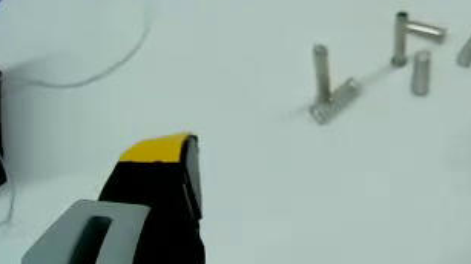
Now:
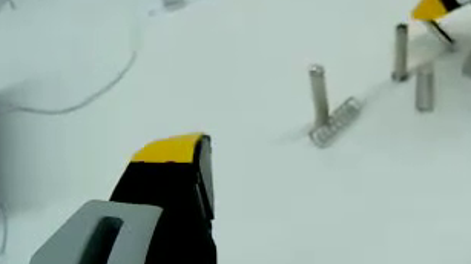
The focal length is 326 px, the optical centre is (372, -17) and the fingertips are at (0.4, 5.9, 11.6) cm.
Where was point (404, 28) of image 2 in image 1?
[404, 16]
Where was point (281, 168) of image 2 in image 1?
[283, 142]
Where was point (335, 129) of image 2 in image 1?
[336, 107]
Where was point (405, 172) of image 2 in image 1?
[399, 151]
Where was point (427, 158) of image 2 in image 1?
[420, 139]
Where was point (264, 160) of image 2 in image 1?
[267, 134]
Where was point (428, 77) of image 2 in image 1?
[425, 64]
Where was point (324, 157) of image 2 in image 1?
[325, 134]
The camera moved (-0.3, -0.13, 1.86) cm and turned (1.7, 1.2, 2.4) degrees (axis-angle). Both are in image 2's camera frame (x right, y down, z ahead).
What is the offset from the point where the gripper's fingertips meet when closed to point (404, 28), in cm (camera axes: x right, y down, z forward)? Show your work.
Same point in image 1: (404, 16)
Lens distortion: small
Without the rotation = (404, 16) rotated by (-1.7, -1.2, -2.4) degrees = (399, 24)
Disparity in x = 399 - 404 = -5 px, too small to triangulate
Depth ≈ 28.4 cm
Right of the camera = (x - centre x) * depth / focal length = (404 - 372) * 28.4 / 326 = 2.8 cm
Down from the camera = (y - centre y) * depth / focal length = (28 - (-17)) * 28.4 / 326 = 3.9 cm
From the fingertips = (right, down, depth) - fingertips = (2.8, 3.9, 28.4) - (0.4, 5.9, 11.6) = (2.4, -2.0, 16.8) cm
Would closing now pinch that exact spot? no
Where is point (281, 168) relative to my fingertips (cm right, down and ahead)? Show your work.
Same point in image 1: (283, 142)
Lens distortion: too large to triangulate
Depth ≈ 20.6 cm
Right of the camera ≈ -6.7 cm
Down from the camera ≈ 13.6 cm
From the fingertips = (right, down, depth) - fingertips = (-6.7, 13.6, 20.6) - (0.4, 5.9, 11.6) = (-7.1, 7.7, 9.0) cm
Would closing now pinch that exact spot? no
